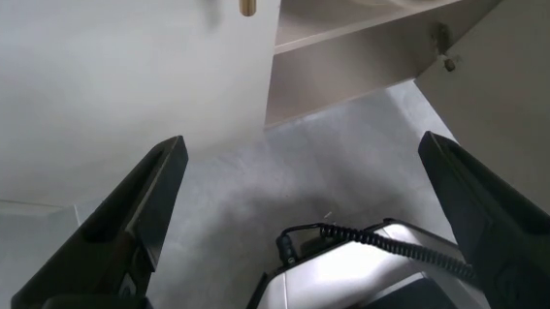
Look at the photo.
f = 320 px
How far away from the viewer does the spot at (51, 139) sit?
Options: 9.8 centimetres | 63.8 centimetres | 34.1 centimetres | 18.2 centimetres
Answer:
34.1 centimetres
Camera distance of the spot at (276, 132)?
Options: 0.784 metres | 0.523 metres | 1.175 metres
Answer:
0.784 metres
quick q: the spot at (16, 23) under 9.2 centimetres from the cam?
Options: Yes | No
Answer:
No
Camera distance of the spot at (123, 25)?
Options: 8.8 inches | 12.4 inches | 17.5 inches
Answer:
8.8 inches
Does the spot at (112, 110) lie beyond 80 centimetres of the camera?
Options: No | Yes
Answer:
No
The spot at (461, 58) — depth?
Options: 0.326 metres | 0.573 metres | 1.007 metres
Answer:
0.573 metres
